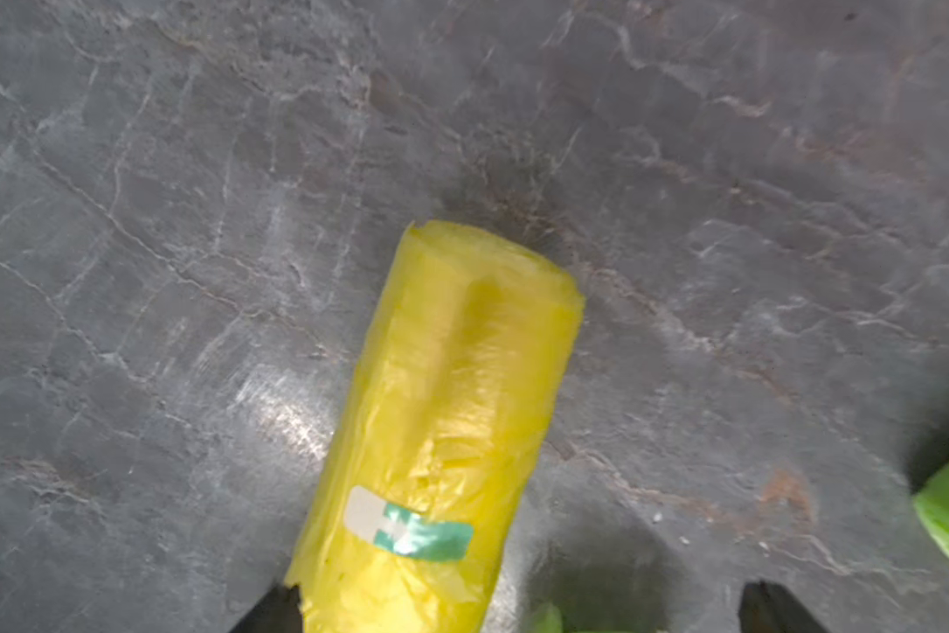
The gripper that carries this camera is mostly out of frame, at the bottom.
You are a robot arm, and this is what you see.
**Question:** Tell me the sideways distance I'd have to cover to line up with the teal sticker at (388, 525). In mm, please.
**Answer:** Left 28 millimeters.

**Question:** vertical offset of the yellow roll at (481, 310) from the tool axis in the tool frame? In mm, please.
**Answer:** Up 28 millimeters.

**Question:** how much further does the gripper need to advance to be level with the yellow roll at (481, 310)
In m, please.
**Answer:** Roughly 0.049 meters.

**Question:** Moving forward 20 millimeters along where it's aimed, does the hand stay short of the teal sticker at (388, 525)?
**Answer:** Yep.

